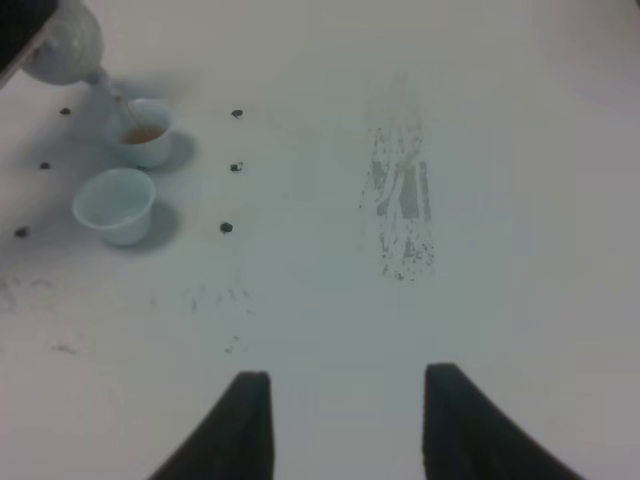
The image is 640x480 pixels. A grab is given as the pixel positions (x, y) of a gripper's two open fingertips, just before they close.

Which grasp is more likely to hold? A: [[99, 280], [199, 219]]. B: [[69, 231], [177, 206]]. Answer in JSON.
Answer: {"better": "B", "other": "slips"}

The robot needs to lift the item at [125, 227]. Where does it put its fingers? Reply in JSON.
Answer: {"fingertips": [[71, 241], [174, 202]]}

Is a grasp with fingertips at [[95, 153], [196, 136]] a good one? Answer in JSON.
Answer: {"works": true}

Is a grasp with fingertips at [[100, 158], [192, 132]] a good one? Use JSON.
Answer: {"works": true}

